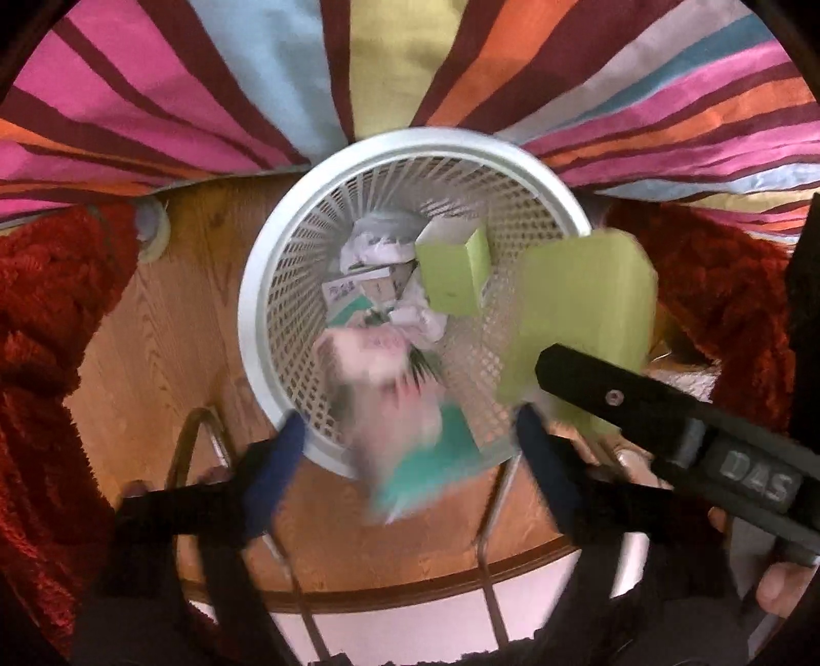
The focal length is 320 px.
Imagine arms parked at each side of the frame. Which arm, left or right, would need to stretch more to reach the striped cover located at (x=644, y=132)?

left

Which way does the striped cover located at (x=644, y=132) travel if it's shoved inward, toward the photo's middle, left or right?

left

